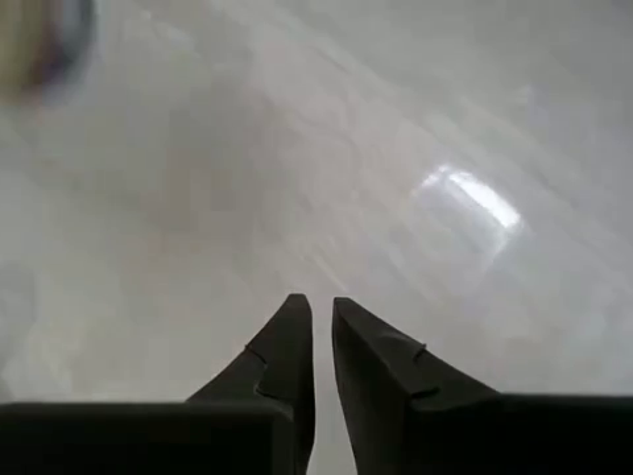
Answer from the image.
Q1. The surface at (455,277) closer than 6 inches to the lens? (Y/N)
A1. N

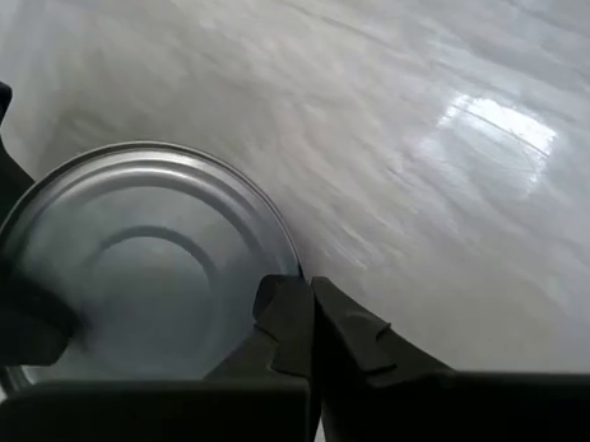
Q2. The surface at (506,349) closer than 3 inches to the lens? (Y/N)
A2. N

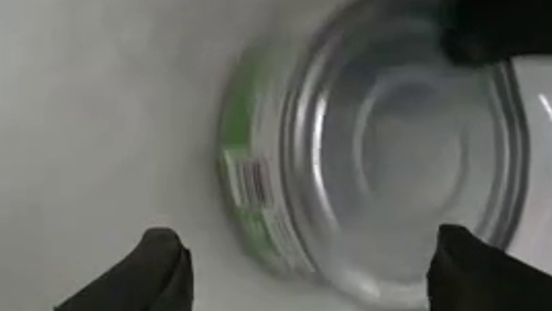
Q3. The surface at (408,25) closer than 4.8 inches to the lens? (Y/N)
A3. N

